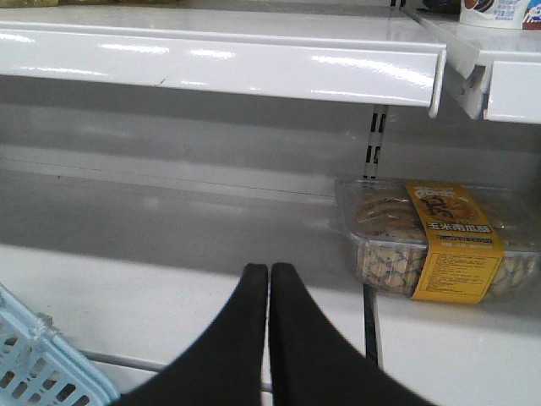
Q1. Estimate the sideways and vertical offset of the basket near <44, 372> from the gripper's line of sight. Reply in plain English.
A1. 19.2 cm left and 20.8 cm down.

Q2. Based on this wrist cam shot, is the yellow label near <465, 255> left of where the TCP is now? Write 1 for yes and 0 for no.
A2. 0

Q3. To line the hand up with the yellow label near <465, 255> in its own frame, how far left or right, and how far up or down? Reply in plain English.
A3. Go 19.9 cm right and 14.4 cm down.

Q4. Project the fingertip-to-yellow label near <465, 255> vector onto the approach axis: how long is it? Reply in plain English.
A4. 26.5 cm more.

